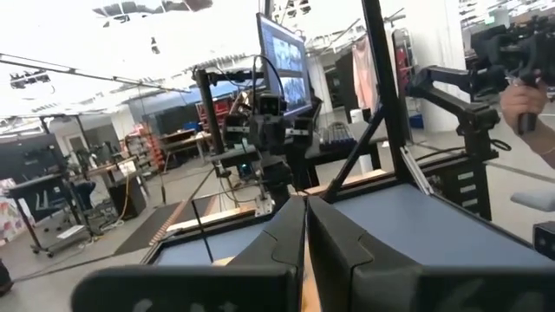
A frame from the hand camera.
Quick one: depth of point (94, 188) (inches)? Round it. Around 144 inches.
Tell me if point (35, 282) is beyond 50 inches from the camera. Yes.
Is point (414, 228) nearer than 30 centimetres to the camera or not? No.
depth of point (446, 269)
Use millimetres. Around 35 millimetres.
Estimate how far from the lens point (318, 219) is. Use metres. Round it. Around 0.08 metres.
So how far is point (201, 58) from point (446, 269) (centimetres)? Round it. Around 445 centimetres.
